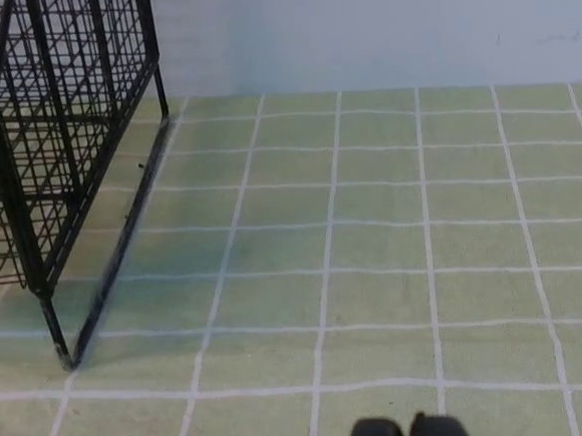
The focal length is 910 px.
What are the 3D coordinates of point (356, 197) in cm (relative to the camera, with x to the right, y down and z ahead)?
(3.4, -1.1, 47.3)

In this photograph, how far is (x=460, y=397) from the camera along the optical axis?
0.343 meters

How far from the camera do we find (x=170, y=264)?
0.435 meters

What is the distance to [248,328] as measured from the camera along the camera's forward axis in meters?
0.388

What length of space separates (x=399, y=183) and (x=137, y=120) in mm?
174

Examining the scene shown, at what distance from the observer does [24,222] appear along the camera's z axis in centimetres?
33.5

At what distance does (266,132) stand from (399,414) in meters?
0.245

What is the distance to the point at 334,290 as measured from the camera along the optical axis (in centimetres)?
40.6

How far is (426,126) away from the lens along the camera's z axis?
0.536m

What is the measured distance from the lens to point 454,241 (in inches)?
17.02

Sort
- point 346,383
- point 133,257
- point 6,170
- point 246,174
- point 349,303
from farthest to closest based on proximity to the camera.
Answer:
1. point 246,174
2. point 133,257
3. point 349,303
4. point 346,383
5. point 6,170

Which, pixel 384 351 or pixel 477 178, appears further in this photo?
pixel 477 178

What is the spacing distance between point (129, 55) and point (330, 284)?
0.672 ft

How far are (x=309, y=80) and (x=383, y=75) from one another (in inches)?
1.87

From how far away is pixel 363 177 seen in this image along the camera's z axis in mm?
490

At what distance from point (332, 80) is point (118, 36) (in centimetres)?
13.6

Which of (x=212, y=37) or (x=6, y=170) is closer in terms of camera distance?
(x=6, y=170)

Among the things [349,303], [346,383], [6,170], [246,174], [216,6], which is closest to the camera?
[6,170]

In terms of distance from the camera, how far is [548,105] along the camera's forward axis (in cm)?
55.0

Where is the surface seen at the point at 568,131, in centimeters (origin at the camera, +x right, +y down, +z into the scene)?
(16.1, -5.1, 52.1)

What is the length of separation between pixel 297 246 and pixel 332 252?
18 millimetres

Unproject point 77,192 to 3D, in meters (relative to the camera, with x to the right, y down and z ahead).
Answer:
(-0.091, -0.011, 0.405)

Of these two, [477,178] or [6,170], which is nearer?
[6,170]
